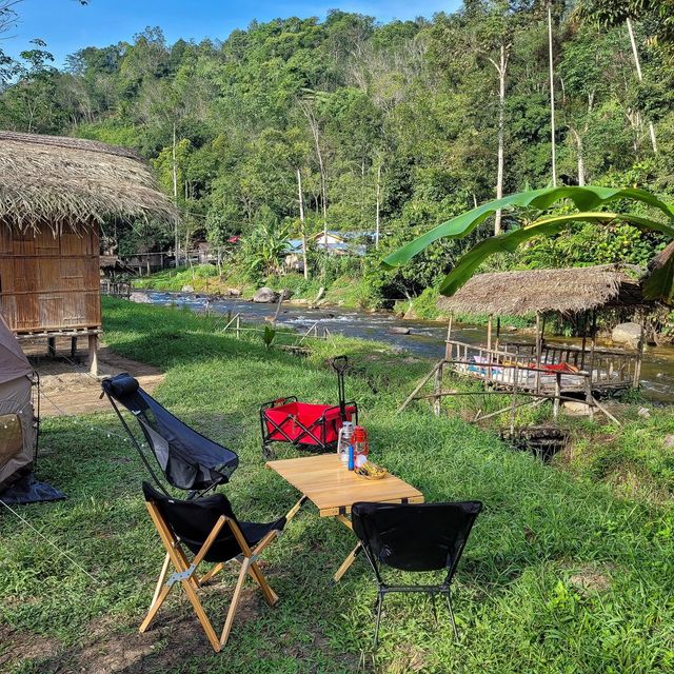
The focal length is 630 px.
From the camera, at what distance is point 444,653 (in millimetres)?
3031

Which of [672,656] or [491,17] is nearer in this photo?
[672,656]

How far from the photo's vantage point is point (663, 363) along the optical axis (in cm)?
1608

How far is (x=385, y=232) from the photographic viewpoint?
102 feet

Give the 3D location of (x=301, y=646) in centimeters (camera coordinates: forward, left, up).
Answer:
(322, 18, -157)

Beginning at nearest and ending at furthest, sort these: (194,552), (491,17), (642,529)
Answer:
(194,552) < (642,529) < (491,17)

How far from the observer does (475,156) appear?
27531 millimetres

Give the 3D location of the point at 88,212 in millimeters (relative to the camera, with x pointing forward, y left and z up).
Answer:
(9219, 3604, 1814)

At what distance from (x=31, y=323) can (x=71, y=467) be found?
4670 mm

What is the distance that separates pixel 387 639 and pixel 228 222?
4073cm

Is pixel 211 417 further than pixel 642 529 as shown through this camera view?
Yes

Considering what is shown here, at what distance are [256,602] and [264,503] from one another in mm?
1393

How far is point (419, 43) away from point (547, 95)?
26.0 m

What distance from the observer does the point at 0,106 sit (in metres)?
24.6

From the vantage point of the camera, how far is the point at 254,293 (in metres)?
34.5

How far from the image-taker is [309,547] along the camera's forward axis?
14.1 feet

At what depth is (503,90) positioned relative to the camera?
27.3 m

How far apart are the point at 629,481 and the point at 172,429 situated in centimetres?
471

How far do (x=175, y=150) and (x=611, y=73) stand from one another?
31886 mm

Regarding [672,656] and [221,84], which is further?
[221,84]

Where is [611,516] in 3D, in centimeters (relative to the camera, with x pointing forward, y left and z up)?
(456, -197, -129)

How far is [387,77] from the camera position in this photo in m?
45.9

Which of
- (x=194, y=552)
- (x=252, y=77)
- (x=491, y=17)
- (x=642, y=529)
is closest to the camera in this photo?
(x=194, y=552)
